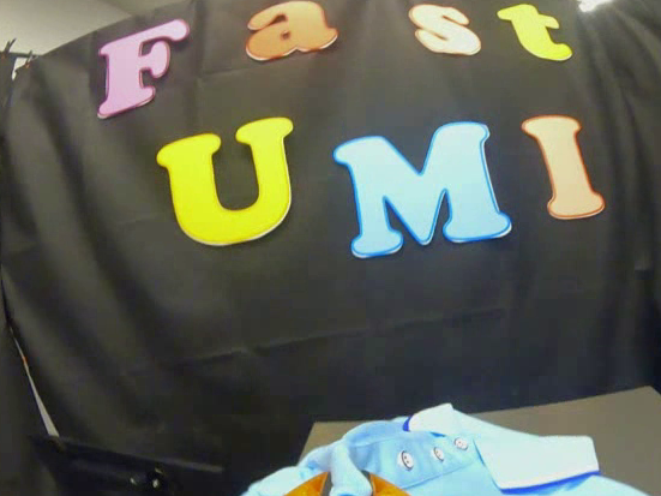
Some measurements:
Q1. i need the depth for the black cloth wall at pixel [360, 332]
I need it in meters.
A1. 0.850

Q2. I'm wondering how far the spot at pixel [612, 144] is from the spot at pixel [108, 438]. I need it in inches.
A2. 61.1

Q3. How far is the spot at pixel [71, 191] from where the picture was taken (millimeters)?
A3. 826

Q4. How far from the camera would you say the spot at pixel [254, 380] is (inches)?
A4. 33.8

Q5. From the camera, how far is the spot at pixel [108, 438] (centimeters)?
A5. 77.3

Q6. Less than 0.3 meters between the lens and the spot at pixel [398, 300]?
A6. Nope

